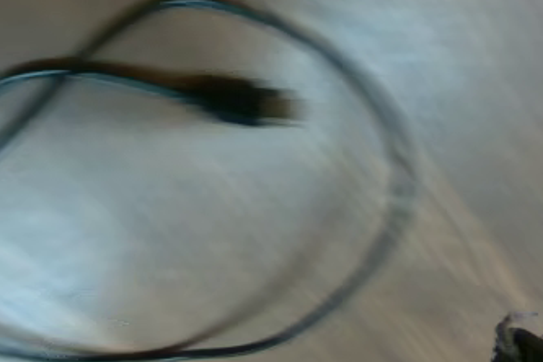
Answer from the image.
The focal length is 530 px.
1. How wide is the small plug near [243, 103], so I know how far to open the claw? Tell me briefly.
My estimate is 1.8 centimeters.
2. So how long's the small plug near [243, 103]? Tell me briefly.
4.7 centimeters.
